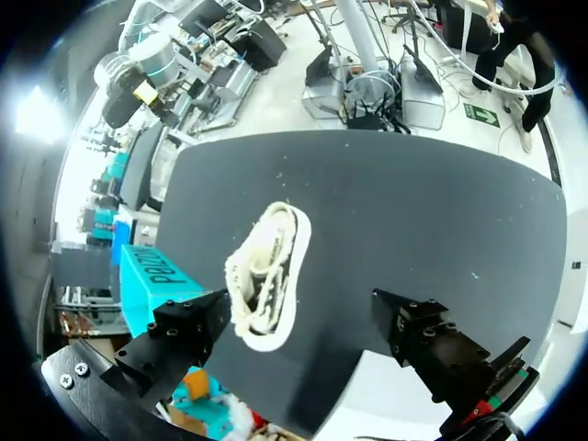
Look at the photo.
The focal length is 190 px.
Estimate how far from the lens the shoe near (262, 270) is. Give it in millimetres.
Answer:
Its depth is about 292 mm.
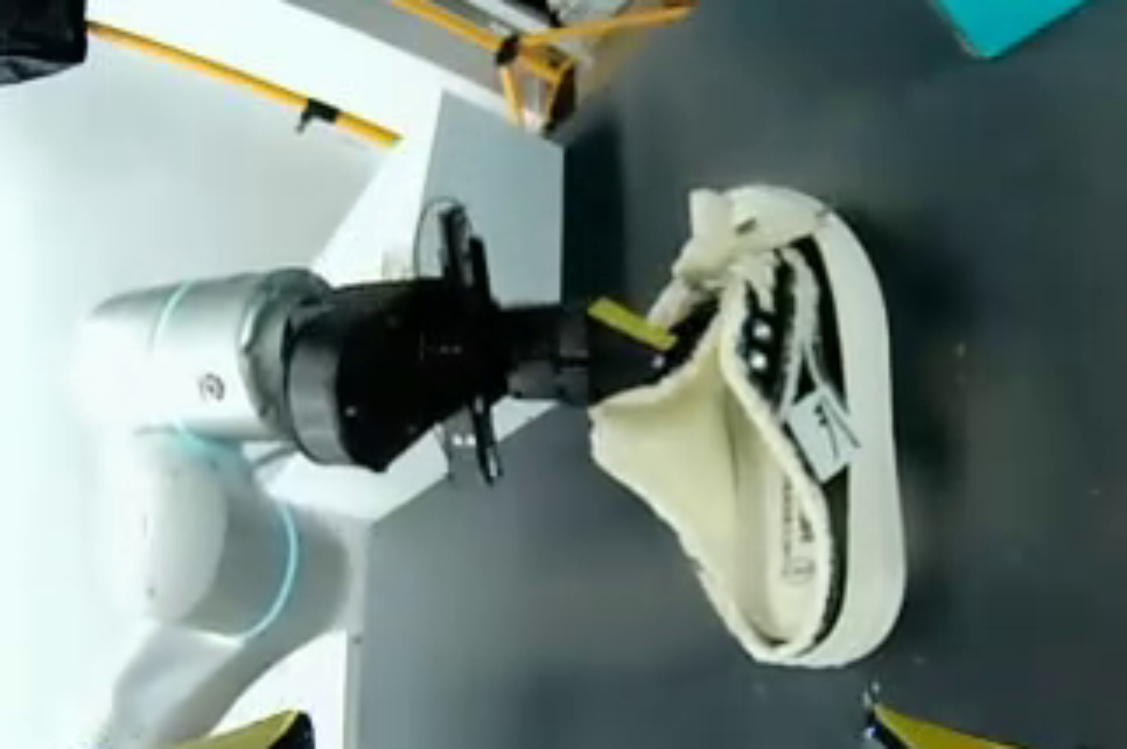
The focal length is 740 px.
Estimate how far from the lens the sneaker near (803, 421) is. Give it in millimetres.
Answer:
Its depth is about 297 mm.
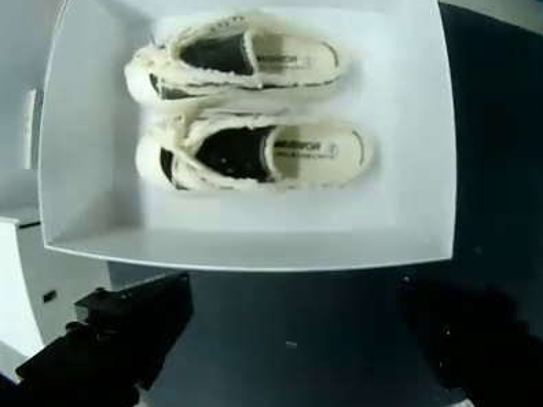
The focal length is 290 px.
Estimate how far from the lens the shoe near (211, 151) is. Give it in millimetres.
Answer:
Its depth is about 286 mm.
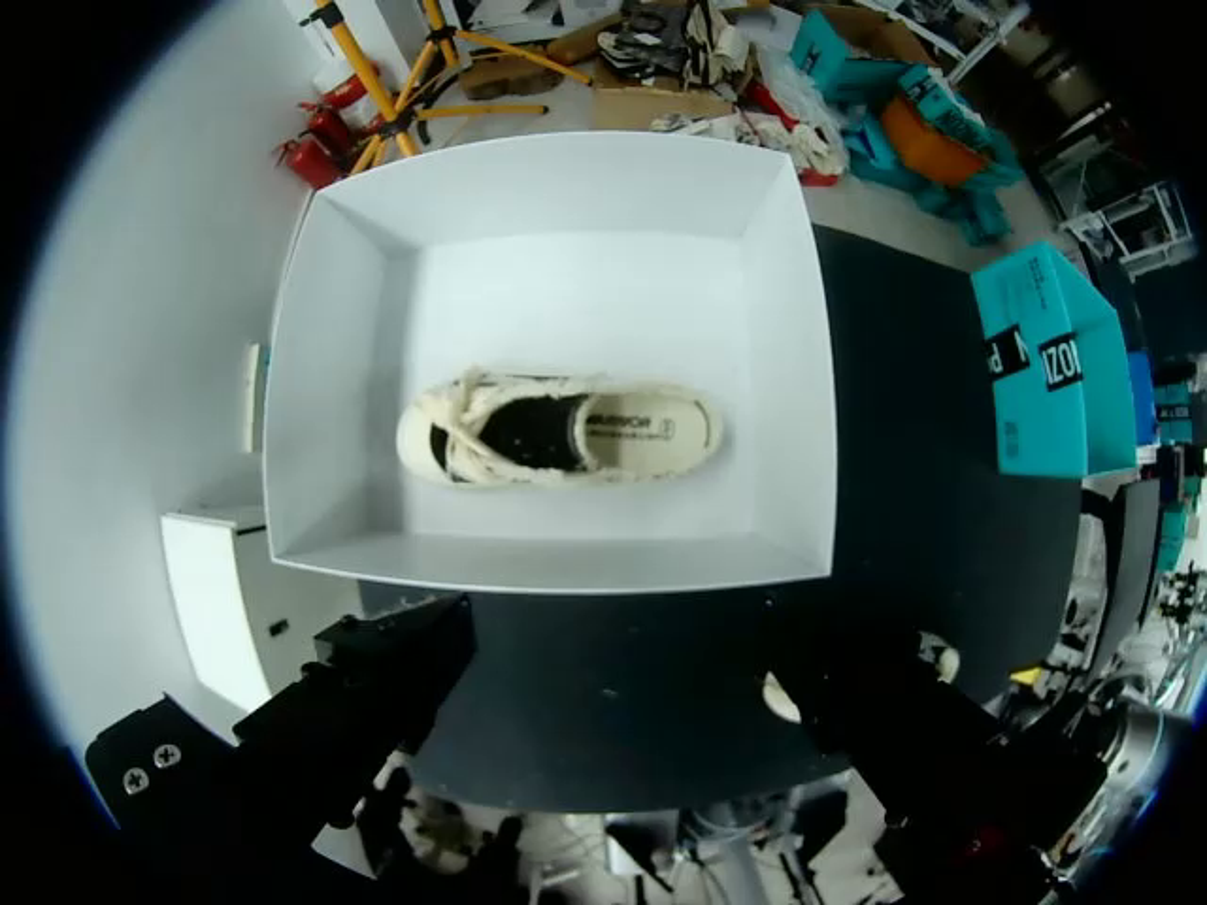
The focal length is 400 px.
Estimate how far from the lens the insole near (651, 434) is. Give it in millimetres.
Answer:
Its depth is about 316 mm.
